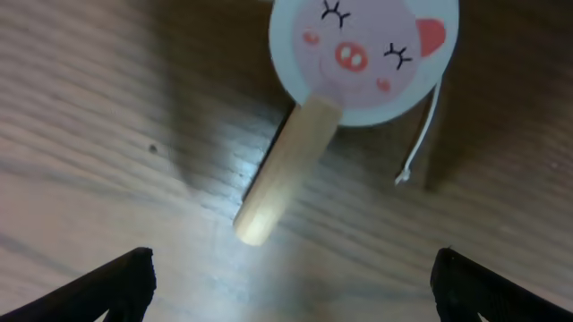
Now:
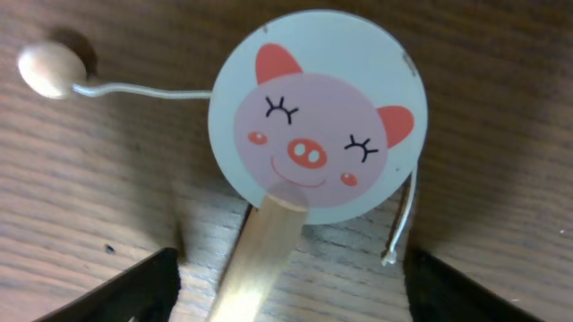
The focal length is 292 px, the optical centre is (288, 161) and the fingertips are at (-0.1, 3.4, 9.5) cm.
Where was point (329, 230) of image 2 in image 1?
[352, 146]
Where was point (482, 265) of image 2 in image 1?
[482, 192]
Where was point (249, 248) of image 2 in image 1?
[288, 143]
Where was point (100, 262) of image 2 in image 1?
[142, 161]
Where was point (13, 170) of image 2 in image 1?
[80, 61]
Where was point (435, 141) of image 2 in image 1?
[458, 66]
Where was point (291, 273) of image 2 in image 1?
[312, 187]
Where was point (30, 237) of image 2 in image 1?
[83, 130]
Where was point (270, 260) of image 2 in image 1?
[304, 157]
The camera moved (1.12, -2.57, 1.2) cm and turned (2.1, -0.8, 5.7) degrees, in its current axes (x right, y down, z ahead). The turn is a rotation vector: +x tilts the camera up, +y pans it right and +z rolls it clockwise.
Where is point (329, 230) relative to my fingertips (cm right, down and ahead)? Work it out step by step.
Same point in image 1: (352, 146)
Lens distortion: small
With the camera's turn undone = (352, 146) rotated by (-2.1, 0.8, -5.7) degrees = (355, 150)
Parallax in y = 150 - 230 = -80 px
Pixels from centre = 150 - 161 = -11 px
Depth = (focal length · move down - pixels from centre · move ahead) / parallax = (292 · (-2.57) - (-11) · 1.2) / (-80) = (-750.44 - (-13.2)) / (-80) = -737.24 / (-80) = 9.2 cm
Right of the camera = (x - centre x) · depth / focal length = (329 - 288) · 9.2 / 292 = 1.3 cm
Down from the camera = (y - centre y) · depth / focal length = (230 - 161) · 9.2 / 292 = 2.2 cm
From the fingertips = (right, down, depth) - fingertips = (1.3, 2.2, 9.2) - (-0.1, 3.4, 9.5) = (1.4, -1.2, -0.3) cm
Between the fingers? maybe
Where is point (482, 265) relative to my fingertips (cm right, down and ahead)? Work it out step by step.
Same point in image 1: (482, 192)
Lens distortion: small
With the camera's turn undone = (482, 192) rotated by (-2.1, 0.8, -5.7) degrees = (491, 183)
Parallax in y = 183 - 265 = -82 px
Pixels from centre = 183 - 161 = 22 px
Depth = (focal length · move down - pixels from centre · move ahead) / parallax = (292 · (-2.57) - 22 · 1.2) / (-82) = (-750.44 - 26.4) / (-82) = -776.84 / (-82) = 9.5 cm
Right of the camera = (x - centre x) · depth / focal length = (482 - 288) · 9.5 / 292 = 6.3 cm
Down from the camera = (y - centre y) · depth / focal length = (265 - 161) · 9.5 / 292 = 3.4 cm
From the fingertips = (right, down, depth) - fingertips = (6.3, 3.4, 9.5) - (-0.1, 3.4, 9.5) = (6.4, 0.0, 0.0) cm
Between the fingers? no
